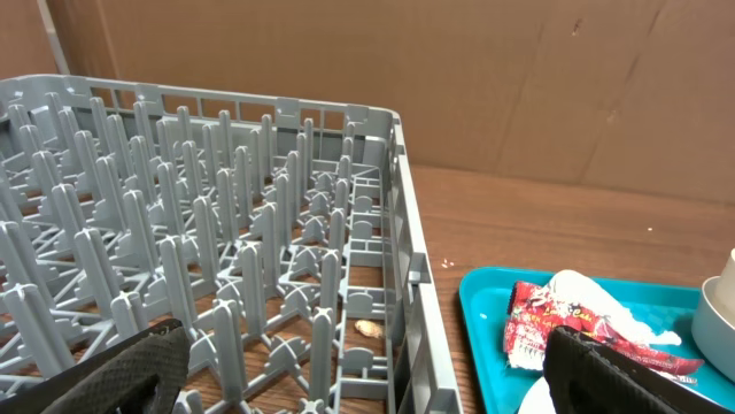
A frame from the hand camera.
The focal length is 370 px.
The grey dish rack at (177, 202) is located 31 centimeters from the end effector's fingertips.
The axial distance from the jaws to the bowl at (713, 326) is 16 centimeters.
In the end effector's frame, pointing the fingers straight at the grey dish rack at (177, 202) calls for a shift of 18 centimeters to the left and 8 centimeters down.
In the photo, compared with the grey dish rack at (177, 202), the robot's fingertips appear lower.
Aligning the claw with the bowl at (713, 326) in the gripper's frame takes 28 centimeters to the right and 15 centimeters down.
